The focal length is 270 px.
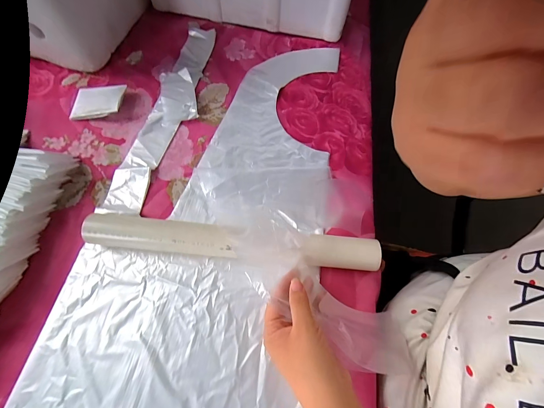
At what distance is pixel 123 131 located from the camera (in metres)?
0.426

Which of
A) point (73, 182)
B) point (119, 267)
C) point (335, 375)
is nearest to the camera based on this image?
point (335, 375)

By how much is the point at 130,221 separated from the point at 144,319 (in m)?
0.119

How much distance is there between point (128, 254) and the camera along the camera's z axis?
344mm

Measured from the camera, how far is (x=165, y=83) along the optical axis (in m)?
0.459

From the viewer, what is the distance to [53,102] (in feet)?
1.440

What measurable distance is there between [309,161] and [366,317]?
0.230 meters

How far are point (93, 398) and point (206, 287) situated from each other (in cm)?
15.3

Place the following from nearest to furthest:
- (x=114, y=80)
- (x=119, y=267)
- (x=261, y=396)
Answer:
(x=261, y=396)
(x=119, y=267)
(x=114, y=80)

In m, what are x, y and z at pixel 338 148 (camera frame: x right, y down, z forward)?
(0.109, -0.090, 0.431)

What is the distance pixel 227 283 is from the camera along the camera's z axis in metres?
0.334

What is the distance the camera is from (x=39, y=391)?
27.6 cm

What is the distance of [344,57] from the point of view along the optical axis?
52.9 centimetres

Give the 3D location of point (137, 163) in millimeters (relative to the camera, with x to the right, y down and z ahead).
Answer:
(-199, -60, 397)

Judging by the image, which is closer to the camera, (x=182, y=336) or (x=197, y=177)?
(x=182, y=336)

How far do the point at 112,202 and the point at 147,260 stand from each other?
0.326 ft

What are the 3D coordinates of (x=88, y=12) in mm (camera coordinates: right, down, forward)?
(-294, -307, 431)

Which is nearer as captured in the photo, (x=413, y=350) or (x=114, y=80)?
(x=413, y=350)

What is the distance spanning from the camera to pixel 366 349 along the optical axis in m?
0.271

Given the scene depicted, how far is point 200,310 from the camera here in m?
0.318

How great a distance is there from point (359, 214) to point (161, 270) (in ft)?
0.905

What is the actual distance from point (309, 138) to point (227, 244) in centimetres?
22.8
